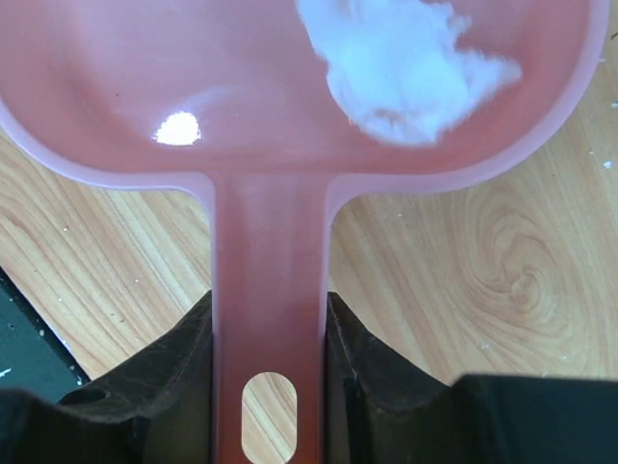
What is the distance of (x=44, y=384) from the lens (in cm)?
19.1

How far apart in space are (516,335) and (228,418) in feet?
0.392

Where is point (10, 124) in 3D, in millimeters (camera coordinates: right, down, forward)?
(-67, -24, 106)

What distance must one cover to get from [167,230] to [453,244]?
0.098 m

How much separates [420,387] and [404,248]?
96 mm

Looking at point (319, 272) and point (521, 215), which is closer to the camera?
point (319, 272)

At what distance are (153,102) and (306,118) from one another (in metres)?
0.043

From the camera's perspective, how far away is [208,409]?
110mm

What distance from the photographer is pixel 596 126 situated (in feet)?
0.515

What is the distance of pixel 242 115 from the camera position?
137 mm

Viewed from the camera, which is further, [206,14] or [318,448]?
[206,14]

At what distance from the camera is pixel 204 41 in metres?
0.133

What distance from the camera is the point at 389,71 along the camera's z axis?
0.135m

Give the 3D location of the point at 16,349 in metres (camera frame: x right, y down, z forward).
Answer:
(-0.116, 0.047, 0.185)

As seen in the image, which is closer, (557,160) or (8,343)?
(557,160)

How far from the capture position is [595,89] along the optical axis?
0.153 metres

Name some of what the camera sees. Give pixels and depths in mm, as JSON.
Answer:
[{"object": "pink dustpan", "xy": [134, 75], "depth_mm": 134}]

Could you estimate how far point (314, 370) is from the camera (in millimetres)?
112
